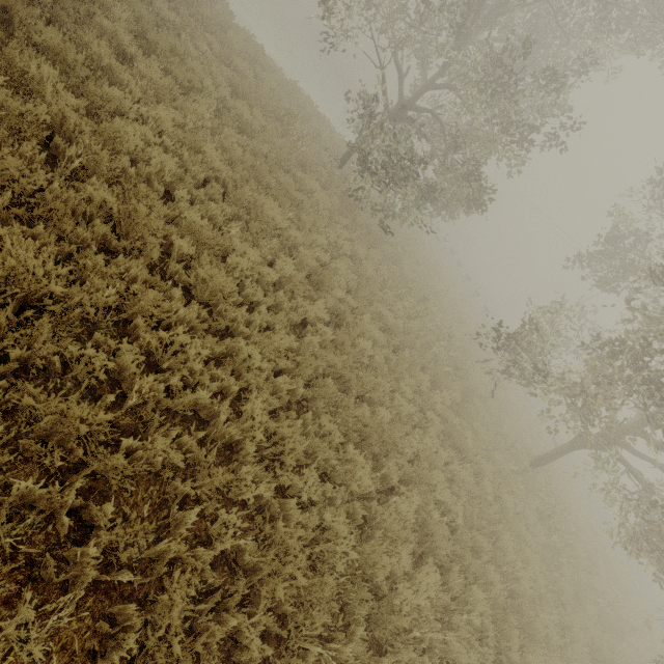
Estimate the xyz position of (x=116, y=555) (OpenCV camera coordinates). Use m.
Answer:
(-1.87, 1.94, 2.88)

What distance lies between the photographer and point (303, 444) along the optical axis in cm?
482

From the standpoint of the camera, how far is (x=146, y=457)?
10.6ft

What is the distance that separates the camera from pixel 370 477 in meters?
6.09

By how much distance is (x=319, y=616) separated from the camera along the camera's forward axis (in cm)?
372

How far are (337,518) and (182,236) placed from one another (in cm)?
483

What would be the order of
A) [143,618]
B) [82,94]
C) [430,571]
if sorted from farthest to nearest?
[82,94]
[430,571]
[143,618]

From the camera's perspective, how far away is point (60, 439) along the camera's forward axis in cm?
288

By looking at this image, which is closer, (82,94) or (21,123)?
(21,123)

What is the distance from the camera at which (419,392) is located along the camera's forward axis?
962 cm

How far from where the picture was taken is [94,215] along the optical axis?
429 centimetres

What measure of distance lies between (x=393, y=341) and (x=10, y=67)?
29.1ft

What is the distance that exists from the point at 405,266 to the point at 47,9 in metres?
13.1

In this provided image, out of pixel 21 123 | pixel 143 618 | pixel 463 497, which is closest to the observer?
pixel 143 618

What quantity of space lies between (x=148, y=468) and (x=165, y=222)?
13.3ft

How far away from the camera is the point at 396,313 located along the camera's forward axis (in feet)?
37.0

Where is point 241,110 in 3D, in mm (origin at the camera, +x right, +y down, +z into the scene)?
(-2593, -6328, 9484)

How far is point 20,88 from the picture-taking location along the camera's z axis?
4.29m

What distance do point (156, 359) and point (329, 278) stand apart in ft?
15.1

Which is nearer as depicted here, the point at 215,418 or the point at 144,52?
the point at 215,418

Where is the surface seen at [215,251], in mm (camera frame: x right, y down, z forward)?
(-1946, -1341, 5535)

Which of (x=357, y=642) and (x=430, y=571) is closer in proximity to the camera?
(x=357, y=642)

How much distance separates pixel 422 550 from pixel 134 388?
5.70 metres
